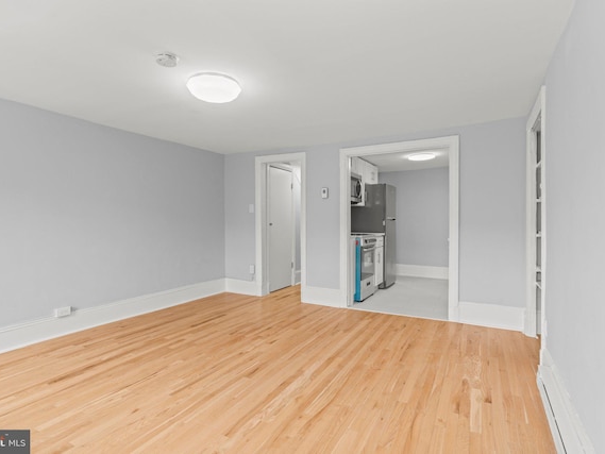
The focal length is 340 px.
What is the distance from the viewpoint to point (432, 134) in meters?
4.07

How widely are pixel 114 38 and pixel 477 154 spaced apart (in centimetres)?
357

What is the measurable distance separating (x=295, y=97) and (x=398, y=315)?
2.84 metres

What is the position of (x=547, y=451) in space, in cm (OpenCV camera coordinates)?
(122, 112, 174)

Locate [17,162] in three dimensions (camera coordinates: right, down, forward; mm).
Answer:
(-2615, -596, 3105)

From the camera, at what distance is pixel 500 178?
3723 millimetres

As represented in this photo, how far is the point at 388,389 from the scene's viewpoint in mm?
2378

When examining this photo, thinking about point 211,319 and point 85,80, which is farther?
point 211,319

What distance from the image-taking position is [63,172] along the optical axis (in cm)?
346

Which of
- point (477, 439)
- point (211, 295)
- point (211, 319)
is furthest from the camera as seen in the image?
point (211, 295)

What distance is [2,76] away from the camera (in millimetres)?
2533

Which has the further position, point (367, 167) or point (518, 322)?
point (367, 167)

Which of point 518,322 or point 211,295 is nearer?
point 518,322

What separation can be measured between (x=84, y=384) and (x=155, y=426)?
884 mm

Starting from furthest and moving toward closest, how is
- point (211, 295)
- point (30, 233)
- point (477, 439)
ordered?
point (211, 295), point (30, 233), point (477, 439)

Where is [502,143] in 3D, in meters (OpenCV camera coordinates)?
(2.14, -0.90, 3.71)

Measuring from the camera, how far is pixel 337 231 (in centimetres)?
469

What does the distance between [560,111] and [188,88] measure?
2.50m

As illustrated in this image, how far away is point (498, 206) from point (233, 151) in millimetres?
3698

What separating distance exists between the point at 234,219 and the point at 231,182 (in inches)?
23.9

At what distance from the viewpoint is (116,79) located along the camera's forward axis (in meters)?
2.60

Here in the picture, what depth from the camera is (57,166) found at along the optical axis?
11.2 ft

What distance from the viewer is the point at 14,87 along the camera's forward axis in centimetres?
276
